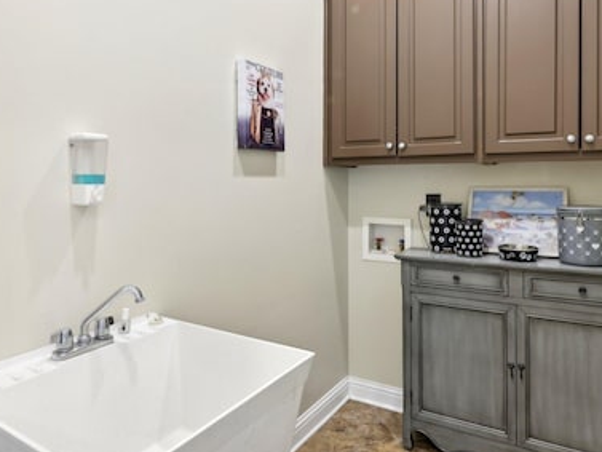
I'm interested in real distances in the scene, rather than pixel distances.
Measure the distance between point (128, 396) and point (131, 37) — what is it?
47.0 inches

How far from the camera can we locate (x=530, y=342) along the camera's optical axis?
2017mm

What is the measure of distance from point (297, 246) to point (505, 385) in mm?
1194

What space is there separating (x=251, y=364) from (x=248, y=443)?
0.29 m

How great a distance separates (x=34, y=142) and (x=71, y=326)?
1.87 feet

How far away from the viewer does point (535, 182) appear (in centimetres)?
232

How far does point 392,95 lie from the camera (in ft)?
7.76

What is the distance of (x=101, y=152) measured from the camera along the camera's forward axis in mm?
1373

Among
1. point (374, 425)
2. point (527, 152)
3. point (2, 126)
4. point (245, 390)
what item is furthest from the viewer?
point (374, 425)

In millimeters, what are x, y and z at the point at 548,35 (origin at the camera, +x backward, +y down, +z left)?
(-1931, -872, -1134)

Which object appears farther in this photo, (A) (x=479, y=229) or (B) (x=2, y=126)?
(A) (x=479, y=229)

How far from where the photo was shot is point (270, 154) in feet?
7.16

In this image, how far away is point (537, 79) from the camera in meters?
1.98

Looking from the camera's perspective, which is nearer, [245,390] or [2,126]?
[2,126]

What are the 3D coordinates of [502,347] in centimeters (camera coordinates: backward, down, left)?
(-208, 56, -94)

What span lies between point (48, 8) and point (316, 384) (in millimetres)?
2215

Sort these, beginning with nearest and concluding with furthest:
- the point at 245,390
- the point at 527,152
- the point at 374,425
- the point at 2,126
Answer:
the point at 2,126, the point at 245,390, the point at 527,152, the point at 374,425

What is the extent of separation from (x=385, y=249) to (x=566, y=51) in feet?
4.78

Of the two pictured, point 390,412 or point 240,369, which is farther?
point 390,412

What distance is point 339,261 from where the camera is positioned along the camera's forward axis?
9.27 ft

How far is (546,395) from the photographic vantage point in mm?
2012

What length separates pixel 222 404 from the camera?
1473 mm

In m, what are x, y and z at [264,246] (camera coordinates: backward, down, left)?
(-2.18, 0.09, 0.18)
